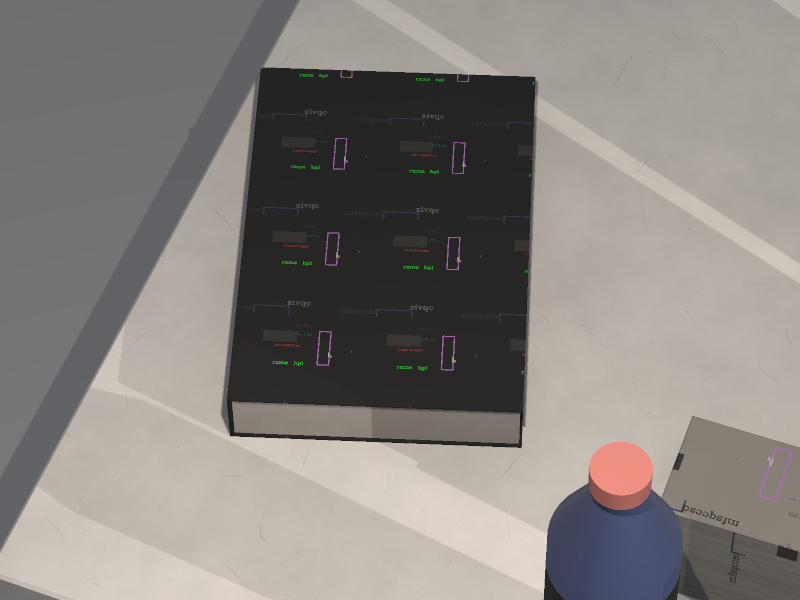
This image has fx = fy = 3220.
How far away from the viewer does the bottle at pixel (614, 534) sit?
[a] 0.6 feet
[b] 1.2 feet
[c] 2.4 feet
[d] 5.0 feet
d
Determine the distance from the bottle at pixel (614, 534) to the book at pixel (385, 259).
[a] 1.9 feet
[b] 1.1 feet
b
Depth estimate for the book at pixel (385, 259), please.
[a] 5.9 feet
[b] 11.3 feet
a
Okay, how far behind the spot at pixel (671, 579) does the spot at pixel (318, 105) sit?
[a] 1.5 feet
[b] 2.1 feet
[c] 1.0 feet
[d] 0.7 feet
c
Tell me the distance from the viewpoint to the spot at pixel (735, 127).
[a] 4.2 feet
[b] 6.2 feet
b
